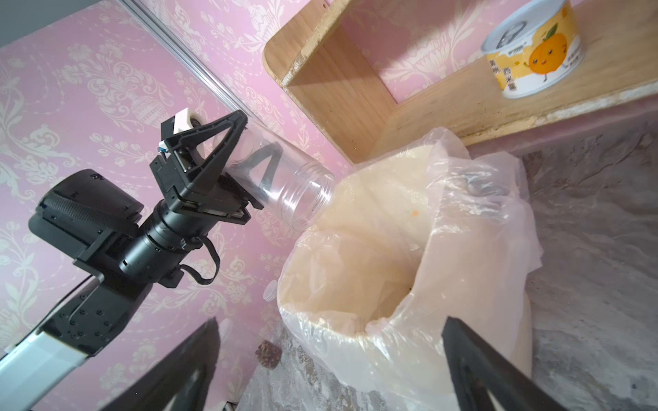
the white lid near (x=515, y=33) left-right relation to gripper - Right
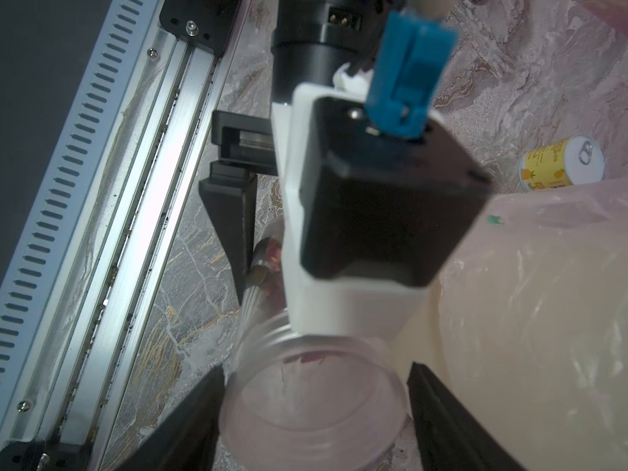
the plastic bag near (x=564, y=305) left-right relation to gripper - Right
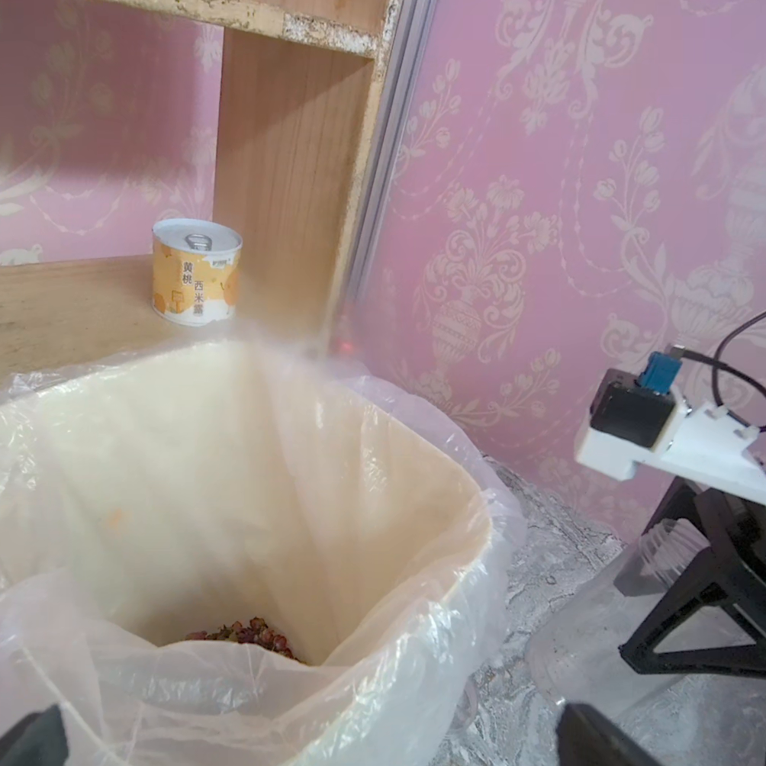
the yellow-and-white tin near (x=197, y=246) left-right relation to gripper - Left
